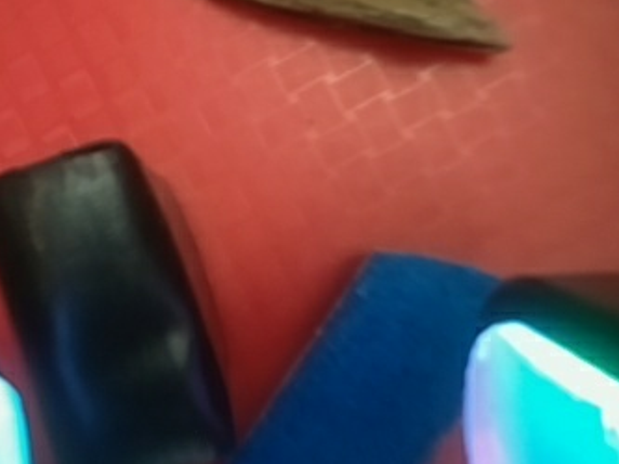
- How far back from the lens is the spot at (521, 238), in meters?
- approx. 0.121 meters
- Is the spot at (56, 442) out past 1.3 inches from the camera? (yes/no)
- yes
